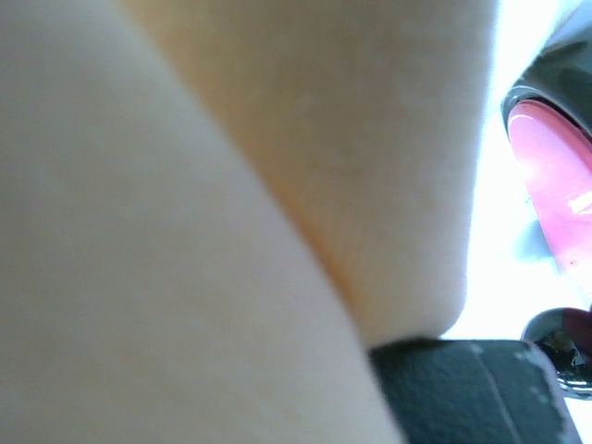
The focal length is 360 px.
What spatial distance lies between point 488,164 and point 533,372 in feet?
0.36

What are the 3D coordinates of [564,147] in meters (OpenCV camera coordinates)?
(0.063, -0.018, 0.085)

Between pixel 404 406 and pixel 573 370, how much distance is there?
0.412ft

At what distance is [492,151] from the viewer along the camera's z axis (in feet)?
0.41

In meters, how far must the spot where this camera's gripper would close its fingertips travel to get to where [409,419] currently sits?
0.12

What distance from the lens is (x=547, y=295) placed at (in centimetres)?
15.6

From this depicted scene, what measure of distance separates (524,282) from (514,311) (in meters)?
0.02

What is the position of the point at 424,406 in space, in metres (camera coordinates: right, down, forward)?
(0.010, 0.015, 0.030)

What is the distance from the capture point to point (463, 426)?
0.03 m

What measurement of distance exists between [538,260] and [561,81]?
0.09 m

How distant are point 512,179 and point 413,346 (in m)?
0.12

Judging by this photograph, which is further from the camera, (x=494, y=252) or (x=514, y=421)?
(x=494, y=252)

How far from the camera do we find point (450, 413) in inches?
1.17

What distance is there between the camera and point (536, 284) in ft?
0.50

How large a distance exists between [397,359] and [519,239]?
134 mm

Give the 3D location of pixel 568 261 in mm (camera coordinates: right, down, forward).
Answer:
(100, 14, 134)

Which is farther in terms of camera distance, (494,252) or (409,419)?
(494,252)

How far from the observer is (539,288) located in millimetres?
154

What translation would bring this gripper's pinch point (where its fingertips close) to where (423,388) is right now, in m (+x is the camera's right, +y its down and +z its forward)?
(0.012, -0.004, -0.118)

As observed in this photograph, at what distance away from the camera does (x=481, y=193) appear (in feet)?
0.43

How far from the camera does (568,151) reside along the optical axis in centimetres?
8.5

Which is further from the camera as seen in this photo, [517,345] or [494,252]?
[494,252]

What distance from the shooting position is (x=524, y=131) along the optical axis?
3.97 inches
